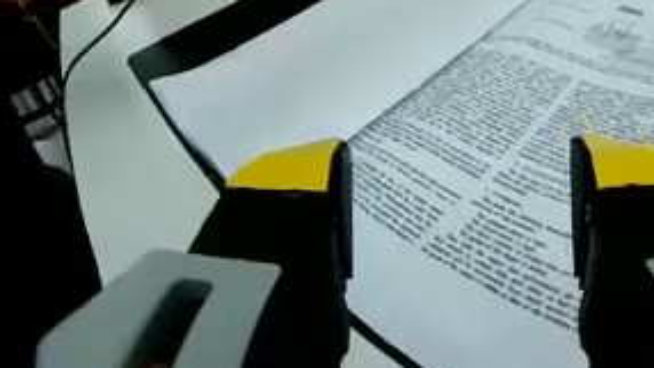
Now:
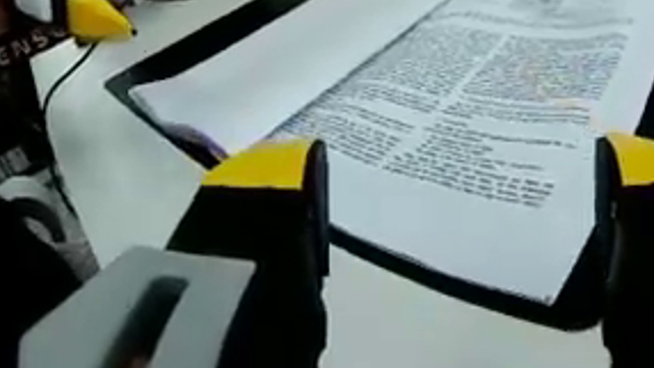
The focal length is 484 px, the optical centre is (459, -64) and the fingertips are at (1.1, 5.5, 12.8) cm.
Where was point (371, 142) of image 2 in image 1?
[409, 211]
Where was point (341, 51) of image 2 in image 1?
[383, 72]
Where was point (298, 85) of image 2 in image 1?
[332, 110]
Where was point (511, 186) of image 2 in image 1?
[562, 303]
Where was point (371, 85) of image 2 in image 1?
[415, 128]
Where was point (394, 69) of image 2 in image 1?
[442, 109]
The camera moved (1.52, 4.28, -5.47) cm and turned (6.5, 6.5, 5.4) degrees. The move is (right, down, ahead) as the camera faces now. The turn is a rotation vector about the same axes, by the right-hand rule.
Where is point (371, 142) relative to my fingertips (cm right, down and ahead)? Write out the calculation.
In image 1: (409, 211)
Lens distortion: too large to triangulate
Depth by eye ≈ 23.1 cm
Right of the camera ≈ -4.6 cm
Down from the camera ≈ 10.7 cm
Offset = (right, down, depth) - fingertips = (-4.6, 10.7, 23.1) - (1.1, 5.5, 12.8) = (-5.7, 5.2, 10.3) cm
Between the fingers? no
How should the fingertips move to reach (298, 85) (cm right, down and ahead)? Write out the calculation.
In image 1: (332, 110)
Lens distortion: noticeable, but triangulation still works here
With the camera's turn undone = (332, 110) rotated by (-6.5, -6.5, -5.4) degrees = (284, 198)
Parallax in y = 198 - 85 = 113 px
Pixels from centre = 198 - (-64) = 262 px
Depth = (focal length · move down - pixels from centre · move ahead) / parallax = (484 · 4.28 - 262 · (-5.47)) / 113 = (2071.52 - (-1433.14)) / 113 = 3504.66 / 113 = 31.0 cm
Right of the camera ≈ -11.2 cm
Down from the camera ≈ 10.3 cm
Offset = (right, down, depth) - fingertips = (-11.2, 10.3, 31.0) - (1.1, 5.5, 12.8) = (-12.3, 4.8, 18.2) cm
Between the fingers? no
